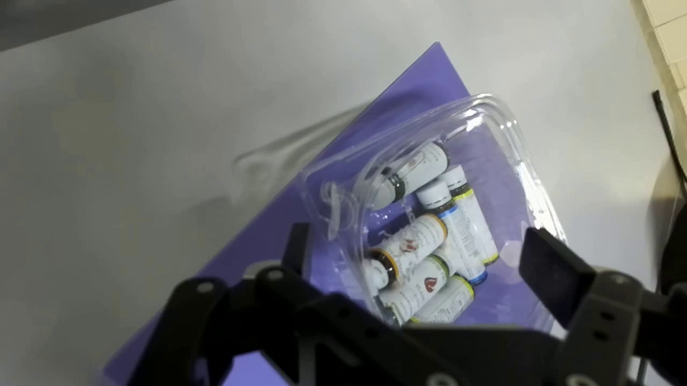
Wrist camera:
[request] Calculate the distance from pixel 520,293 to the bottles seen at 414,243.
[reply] ~16.5 centimeters
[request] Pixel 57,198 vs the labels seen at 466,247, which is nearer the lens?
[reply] pixel 57,198
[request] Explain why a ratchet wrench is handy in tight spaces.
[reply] It can turn a fastener with short back-and-forth swings without being lifted off and repositioned each time.
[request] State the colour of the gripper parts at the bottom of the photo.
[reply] Black.
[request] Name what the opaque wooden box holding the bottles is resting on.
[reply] The box is clear plastic, not wooden; it rests on a purple sheet.
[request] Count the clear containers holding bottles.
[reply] One.
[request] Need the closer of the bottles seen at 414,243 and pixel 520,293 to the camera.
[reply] the bottles seen at 414,243
